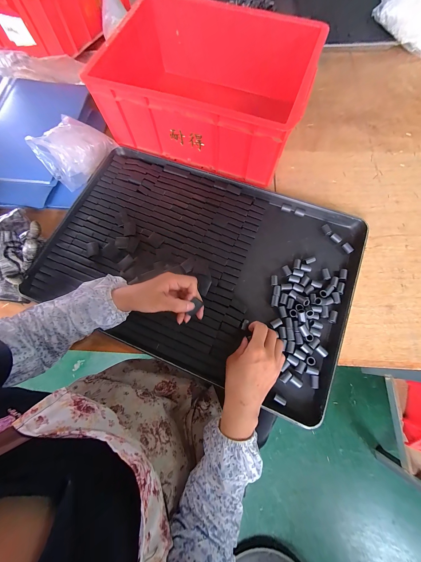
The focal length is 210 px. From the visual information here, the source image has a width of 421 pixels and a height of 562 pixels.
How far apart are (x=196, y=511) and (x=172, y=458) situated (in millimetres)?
72

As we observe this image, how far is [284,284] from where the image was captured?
1.329ft

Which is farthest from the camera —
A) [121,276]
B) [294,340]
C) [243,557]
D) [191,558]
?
[243,557]

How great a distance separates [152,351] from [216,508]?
22.9cm

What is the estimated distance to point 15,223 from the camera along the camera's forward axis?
0.442 metres

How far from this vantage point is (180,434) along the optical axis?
1.286ft

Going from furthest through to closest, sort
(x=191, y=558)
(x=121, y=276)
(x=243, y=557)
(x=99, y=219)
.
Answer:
(x=243, y=557)
(x=99, y=219)
(x=121, y=276)
(x=191, y=558)

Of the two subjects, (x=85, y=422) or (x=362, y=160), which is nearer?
(x=85, y=422)

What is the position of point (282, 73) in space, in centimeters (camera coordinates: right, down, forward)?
(17.4, -50.6, 51.4)

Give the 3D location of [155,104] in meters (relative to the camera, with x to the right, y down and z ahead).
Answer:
(-0.102, -0.328, 0.395)

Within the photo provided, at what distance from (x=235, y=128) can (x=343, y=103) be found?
411mm

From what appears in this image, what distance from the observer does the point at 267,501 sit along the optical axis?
922 mm

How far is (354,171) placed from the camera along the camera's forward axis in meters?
0.494

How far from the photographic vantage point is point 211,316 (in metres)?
0.392

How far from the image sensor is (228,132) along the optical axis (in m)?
0.398

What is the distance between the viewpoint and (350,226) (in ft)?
1.432

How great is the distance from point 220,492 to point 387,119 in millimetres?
863

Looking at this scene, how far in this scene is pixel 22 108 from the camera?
21.92 inches

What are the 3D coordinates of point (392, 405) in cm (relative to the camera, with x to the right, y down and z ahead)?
(74.5, 50.5, 86.7)

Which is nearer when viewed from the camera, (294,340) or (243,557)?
(294,340)

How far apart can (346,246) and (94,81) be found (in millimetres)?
574

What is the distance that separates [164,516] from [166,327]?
0.238 metres
